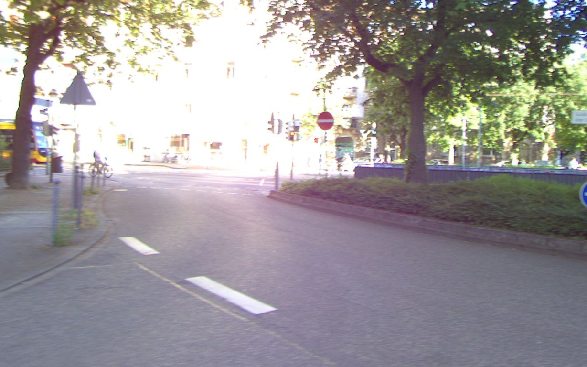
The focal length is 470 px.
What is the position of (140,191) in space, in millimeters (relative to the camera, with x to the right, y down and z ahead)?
(-5392, 277, 16285)

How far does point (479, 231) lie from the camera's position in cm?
951

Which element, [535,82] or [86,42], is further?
[86,42]

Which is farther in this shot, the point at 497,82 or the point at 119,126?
the point at 119,126

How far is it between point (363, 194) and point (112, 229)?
6.53 meters

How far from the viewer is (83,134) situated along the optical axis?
53.7 meters

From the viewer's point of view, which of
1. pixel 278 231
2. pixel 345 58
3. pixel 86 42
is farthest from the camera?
pixel 86 42

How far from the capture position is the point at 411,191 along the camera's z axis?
38.1 ft

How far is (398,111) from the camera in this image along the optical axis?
625 inches

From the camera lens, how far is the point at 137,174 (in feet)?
87.0

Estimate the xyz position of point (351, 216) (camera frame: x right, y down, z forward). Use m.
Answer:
(1.43, 0.77, 11.91)

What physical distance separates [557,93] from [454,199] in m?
37.9

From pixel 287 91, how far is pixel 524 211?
43.1m

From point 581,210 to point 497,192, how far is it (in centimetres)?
191

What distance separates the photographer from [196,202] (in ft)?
43.7

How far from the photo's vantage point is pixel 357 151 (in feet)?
185

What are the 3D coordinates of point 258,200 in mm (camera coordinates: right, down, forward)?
(-1122, 509, 14812)

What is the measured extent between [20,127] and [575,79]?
3935 cm

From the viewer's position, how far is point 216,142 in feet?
177

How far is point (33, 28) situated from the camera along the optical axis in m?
14.4

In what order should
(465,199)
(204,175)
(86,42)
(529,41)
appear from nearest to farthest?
1. (465,199)
2. (529,41)
3. (86,42)
4. (204,175)

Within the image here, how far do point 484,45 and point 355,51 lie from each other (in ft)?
12.5

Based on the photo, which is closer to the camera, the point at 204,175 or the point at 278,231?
the point at 278,231
